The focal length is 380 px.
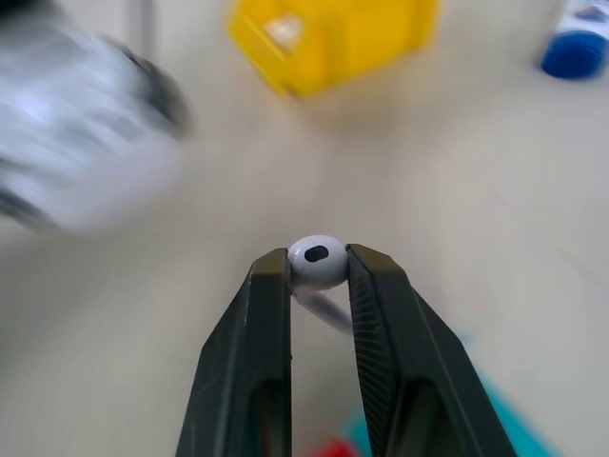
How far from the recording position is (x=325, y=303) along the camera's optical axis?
0.11 metres

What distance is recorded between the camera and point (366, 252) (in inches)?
3.57

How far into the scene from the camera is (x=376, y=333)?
6.8cm

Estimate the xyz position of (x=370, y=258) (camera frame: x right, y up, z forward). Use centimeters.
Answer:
(1.6, -0.7, 8.6)

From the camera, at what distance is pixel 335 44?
31.3cm

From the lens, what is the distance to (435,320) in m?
0.07

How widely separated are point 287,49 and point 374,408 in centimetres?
33.6

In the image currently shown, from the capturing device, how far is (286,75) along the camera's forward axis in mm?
339

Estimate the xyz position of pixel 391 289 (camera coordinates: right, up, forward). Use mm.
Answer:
(18, -12, 72)

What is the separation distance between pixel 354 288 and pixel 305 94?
30.2 cm

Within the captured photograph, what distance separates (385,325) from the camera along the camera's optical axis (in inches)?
2.57

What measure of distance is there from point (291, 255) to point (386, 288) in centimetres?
3.3

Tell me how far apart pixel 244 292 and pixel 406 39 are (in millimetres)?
350

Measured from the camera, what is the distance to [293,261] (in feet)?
0.32

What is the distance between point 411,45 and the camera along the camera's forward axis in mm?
361

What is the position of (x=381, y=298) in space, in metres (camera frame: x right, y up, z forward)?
(0.015, -0.013, 0.070)
